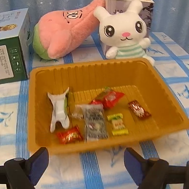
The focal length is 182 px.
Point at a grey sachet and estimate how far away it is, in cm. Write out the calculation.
Location: (95, 123)
Opposite edges: (84, 123), (104, 119)
Span in pixels = sqrt((104 - 84)^2 + (123 - 119)^2) = 20 px
True span ≈ 3.9 cm
Distance from the camera = focal length * true span / span in pixels = 182 * 3.9 / 20 = 35.5 cm
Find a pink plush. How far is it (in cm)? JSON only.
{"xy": [64, 31], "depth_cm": 44.9}
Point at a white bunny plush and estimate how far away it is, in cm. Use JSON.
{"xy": [125, 31], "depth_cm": 39.9}
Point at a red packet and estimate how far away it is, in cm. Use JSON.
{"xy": [109, 99], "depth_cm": 35.3}
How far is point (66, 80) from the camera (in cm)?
40.1
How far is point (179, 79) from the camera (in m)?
0.464
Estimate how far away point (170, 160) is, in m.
0.308
